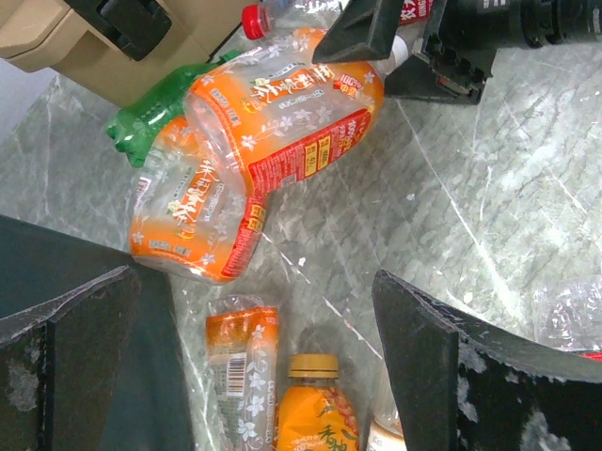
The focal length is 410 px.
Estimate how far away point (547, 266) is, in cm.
30.5
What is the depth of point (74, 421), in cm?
10.2
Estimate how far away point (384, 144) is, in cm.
37.1
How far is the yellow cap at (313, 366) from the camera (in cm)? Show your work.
True size ~ 3.8 cm
Edge pixels: (290, 366), (338, 366)
Size in pixels = 338 - 290 = 48 px
Distance = focal length * true size / size in pixels = 410 * 3.8 / 48 = 32.5 cm
